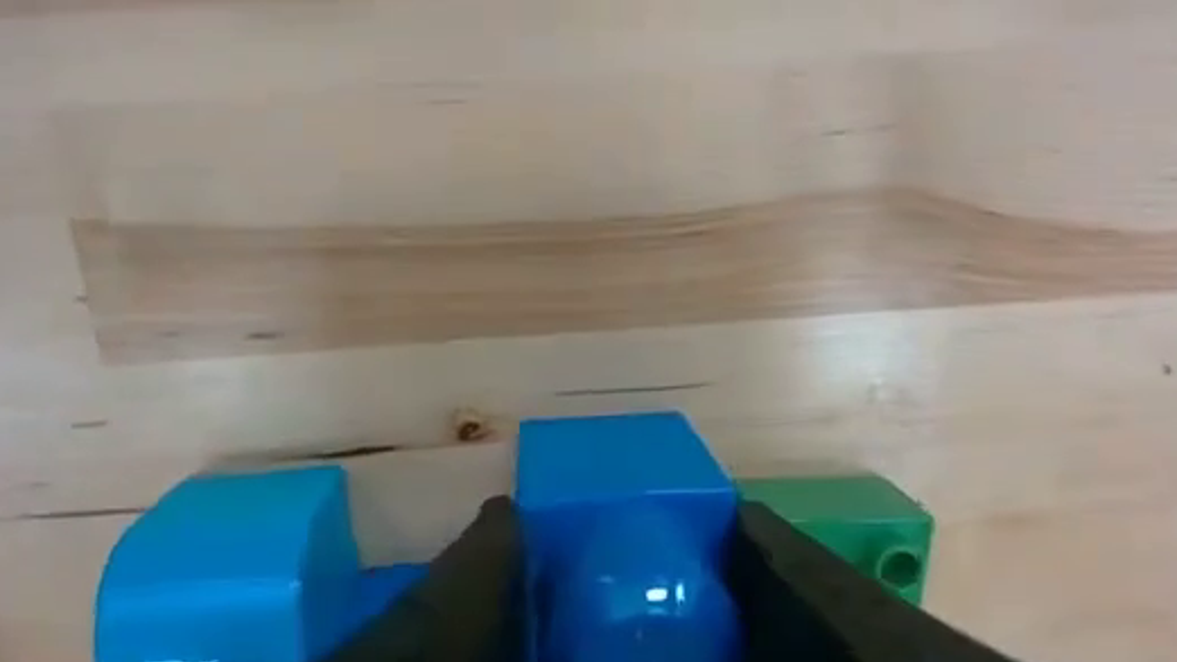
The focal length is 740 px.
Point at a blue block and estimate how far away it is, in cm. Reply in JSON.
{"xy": [231, 572], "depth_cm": 10.8}
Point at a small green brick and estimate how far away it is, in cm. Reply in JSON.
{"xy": [855, 511], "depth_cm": 12.8}
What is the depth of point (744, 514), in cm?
10.0
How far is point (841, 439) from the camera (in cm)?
14.1
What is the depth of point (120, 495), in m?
0.14
